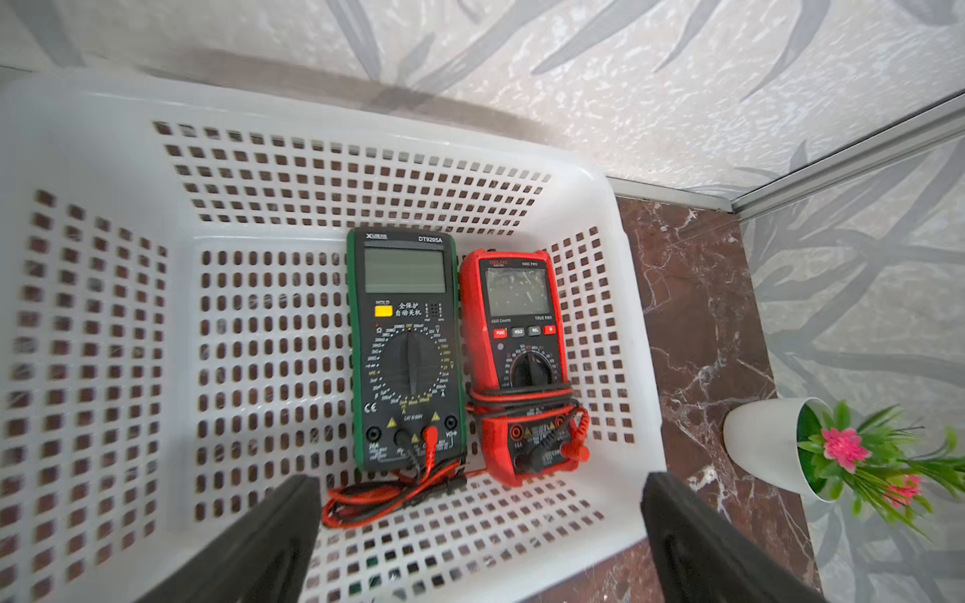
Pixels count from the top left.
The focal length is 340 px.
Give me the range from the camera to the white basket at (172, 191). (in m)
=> Roughly 0.207 meters.
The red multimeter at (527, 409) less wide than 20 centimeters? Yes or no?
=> Yes
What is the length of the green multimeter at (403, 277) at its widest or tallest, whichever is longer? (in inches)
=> 6.5 inches end to end.
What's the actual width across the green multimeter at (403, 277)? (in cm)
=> It measures about 7.9 centimeters.
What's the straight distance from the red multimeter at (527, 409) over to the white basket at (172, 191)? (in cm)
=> Roughly 26.7 centimeters.
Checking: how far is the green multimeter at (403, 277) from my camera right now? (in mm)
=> The camera is 268 millimeters from the green multimeter at (403, 277).
